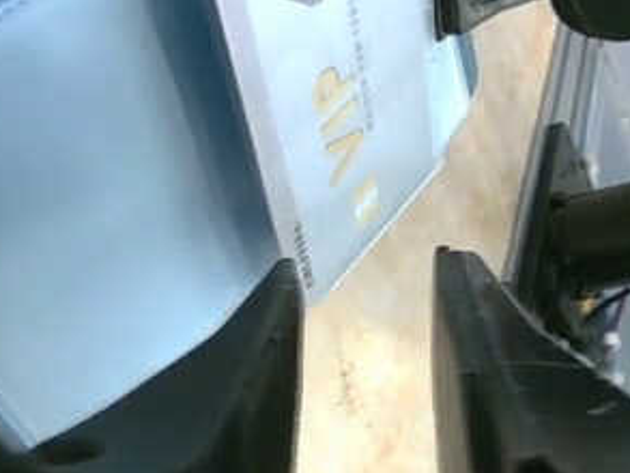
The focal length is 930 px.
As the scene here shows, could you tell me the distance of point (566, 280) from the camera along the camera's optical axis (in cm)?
55.9

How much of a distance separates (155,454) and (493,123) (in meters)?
0.50

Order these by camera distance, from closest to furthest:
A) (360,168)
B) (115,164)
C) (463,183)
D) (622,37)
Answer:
(115,164) → (360,168) → (622,37) → (463,183)

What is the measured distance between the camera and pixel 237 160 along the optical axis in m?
0.18

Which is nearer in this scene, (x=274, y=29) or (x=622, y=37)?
(x=274, y=29)

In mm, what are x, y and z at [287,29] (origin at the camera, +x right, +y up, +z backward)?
(-5, 37, -162)

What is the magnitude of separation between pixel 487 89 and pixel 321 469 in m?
0.30

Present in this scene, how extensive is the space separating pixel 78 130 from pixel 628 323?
62.3 centimetres

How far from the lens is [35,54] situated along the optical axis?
13.4 centimetres

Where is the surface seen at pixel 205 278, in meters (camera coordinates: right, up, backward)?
(-0.021, -0.008, -0.183)

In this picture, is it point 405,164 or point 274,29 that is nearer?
point 274,29

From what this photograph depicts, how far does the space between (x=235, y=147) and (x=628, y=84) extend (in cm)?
75.0

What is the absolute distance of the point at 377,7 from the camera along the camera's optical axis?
0.18m

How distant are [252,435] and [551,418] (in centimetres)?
2.7

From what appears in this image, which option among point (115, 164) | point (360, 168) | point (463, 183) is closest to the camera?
point (115, 164)

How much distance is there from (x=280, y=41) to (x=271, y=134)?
17 millimetres

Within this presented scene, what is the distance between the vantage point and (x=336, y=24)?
0.565 ft

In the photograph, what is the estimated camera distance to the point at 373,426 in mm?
370

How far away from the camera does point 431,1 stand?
0.644ft

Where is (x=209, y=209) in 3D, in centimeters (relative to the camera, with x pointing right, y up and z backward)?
(-1.9, 0.5, -17.7)

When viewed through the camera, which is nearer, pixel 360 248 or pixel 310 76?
pixel 310 76

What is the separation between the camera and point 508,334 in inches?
4.21

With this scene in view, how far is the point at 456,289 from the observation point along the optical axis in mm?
127
